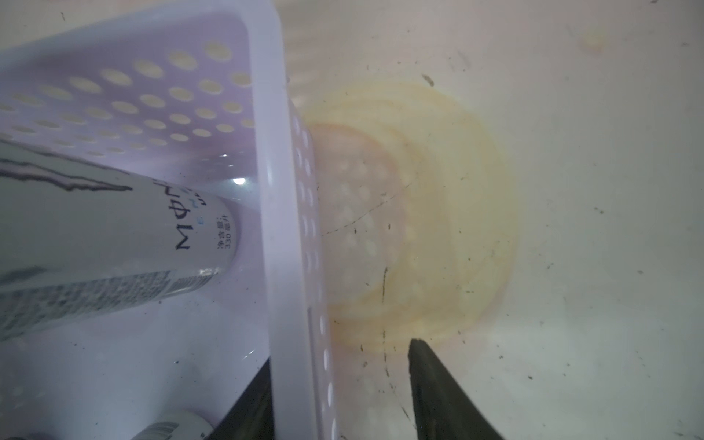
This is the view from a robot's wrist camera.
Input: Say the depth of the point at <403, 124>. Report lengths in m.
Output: 0.150 meters.
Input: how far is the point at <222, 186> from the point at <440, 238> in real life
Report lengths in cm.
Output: 14.1 centimeters.
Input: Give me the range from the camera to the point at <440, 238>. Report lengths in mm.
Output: 140 millimeters.
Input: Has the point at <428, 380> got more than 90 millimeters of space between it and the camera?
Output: No.
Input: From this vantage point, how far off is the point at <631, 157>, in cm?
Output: 13.0 centimeters.
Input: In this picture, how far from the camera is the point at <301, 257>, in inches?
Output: 2.6 inches.
